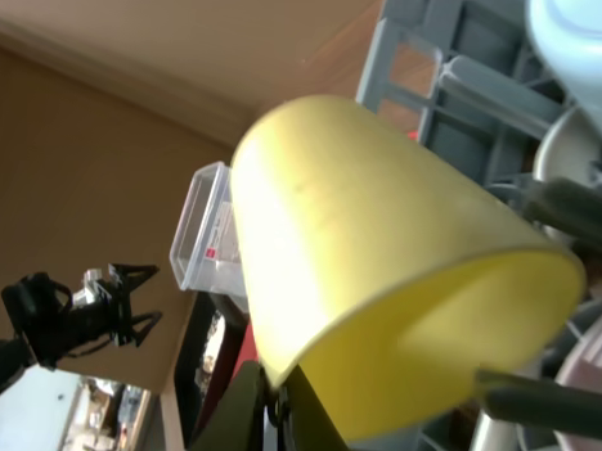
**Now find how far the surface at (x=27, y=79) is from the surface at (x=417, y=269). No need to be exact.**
47 in

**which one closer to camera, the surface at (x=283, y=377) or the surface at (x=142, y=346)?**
the surface at (x=283, y=377)

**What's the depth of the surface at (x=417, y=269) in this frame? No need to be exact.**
3 in

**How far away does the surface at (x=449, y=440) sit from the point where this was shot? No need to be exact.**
9 in

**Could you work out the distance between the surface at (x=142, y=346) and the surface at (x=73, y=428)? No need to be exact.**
68 in

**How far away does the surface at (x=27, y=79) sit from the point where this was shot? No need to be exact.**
38 in

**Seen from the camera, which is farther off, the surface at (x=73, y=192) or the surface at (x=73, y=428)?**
the surface at (x=73, y=428)

